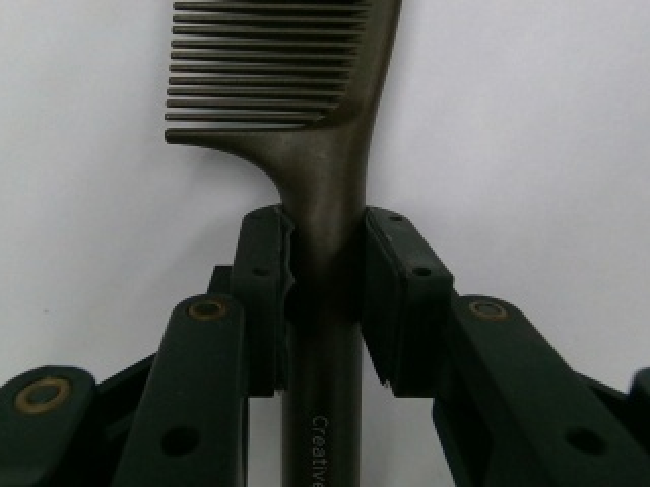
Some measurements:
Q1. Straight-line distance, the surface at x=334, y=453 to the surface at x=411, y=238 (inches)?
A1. 1.8 in

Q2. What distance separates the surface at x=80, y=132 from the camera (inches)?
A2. 4.2 in

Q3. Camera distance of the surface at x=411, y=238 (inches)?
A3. 3.3 in

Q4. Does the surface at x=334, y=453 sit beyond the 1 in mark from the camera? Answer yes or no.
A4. Yes

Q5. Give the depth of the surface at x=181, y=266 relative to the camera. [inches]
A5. 4.4 in

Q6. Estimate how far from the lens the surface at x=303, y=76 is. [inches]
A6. 3.3 in

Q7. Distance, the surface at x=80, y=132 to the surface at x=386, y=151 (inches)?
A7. 3.0 in

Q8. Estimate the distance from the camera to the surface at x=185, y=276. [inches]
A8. 4.4 in

